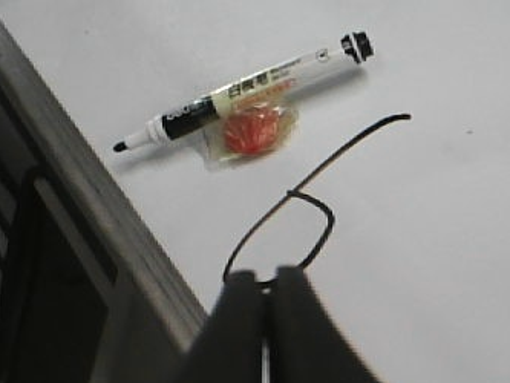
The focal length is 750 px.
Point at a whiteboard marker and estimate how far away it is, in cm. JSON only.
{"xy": [319, 65], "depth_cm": 37.8}
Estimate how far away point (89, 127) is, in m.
0.415
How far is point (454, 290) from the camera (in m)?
0.304
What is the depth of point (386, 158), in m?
0.346
